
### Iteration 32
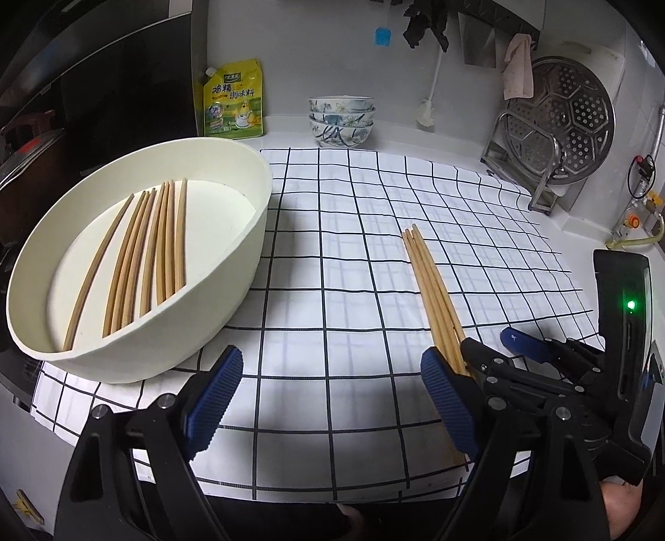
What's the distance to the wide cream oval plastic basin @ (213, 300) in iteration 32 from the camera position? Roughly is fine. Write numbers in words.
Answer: One hundred forty millimetres.
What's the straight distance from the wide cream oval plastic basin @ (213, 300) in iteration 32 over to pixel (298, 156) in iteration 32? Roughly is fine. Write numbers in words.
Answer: Three hundred thirteen millimetres.

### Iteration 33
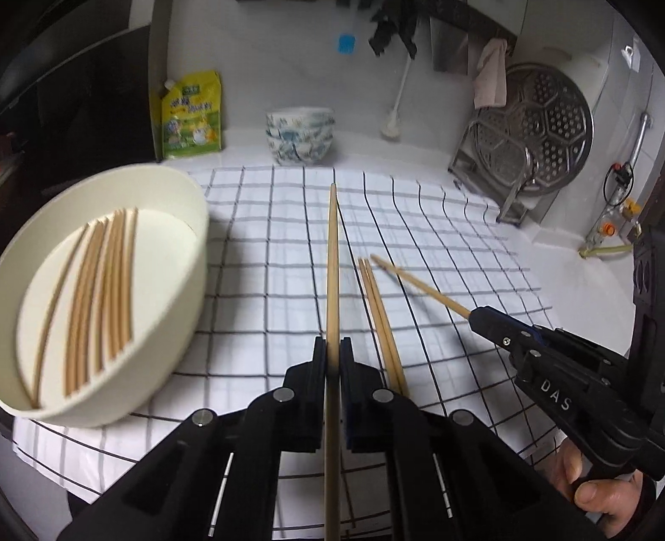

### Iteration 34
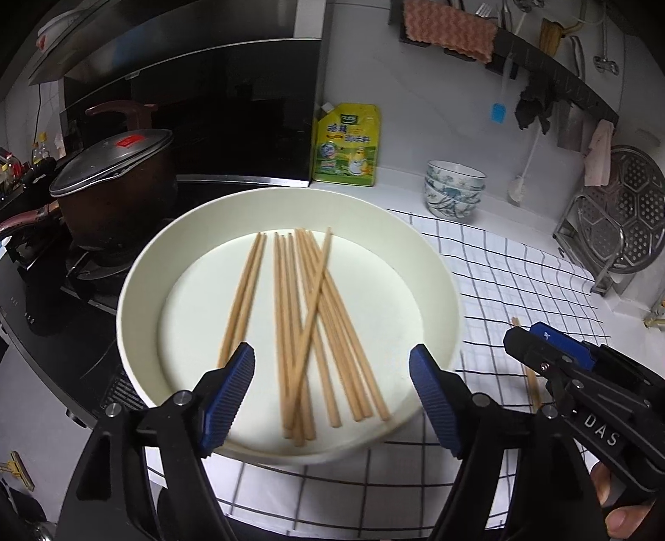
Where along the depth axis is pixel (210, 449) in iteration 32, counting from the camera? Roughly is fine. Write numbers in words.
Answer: One hundred twenty-one millimetres.
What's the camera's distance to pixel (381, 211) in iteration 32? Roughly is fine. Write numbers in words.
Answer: Three hundred nineteen millimetres.
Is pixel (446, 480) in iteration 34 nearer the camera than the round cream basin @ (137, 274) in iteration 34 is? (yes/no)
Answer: Yes.
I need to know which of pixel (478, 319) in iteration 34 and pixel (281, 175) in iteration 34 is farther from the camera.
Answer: Pixel (281, 175) in iteration 34.
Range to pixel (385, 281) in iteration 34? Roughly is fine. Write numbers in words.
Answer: Two hundred eighty-five millimetres.
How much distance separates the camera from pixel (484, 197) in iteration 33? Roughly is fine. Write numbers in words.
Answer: Four hundred sixty-three millimetres.
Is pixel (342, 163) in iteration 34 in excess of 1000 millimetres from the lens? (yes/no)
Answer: No.
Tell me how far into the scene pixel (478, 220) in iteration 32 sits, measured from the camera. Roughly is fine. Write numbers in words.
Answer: Three hundred forty-one millimetres.
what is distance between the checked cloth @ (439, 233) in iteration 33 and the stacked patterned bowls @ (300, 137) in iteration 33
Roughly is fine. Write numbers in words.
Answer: Two hundred fifty-nine millimetres.
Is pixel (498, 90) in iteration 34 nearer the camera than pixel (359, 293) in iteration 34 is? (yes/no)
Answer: No.
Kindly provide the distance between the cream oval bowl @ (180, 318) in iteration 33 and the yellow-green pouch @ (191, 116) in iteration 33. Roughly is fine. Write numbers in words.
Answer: Four hundred fifty-three millimetres.
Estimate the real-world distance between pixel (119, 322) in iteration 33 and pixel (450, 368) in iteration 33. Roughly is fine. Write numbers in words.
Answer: Two hundred ninety-three millimetres.
